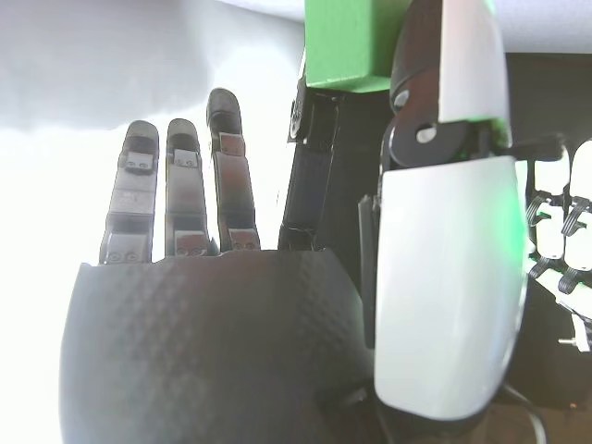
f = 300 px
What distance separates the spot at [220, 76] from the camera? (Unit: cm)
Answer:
Approx. 34.4 cm
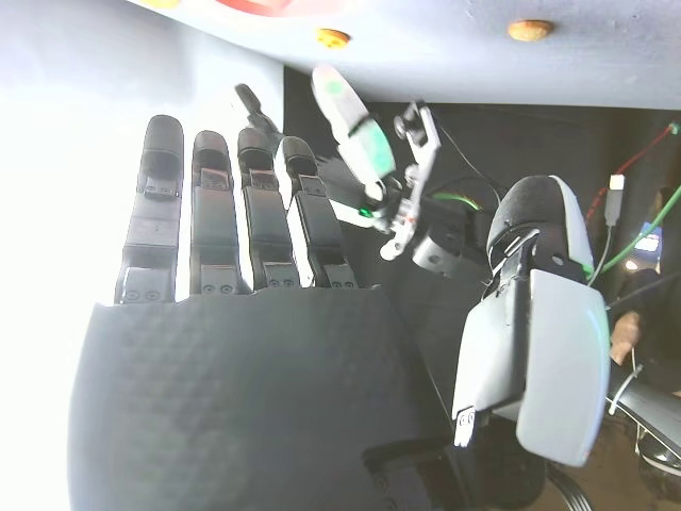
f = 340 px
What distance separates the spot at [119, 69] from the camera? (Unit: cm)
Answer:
Approx. 38.5 cm
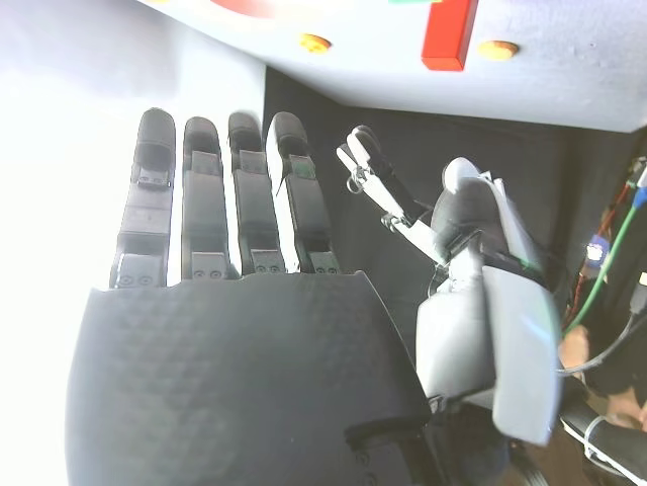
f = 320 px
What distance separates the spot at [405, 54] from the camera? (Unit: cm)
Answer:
Approx. 40.6 cm
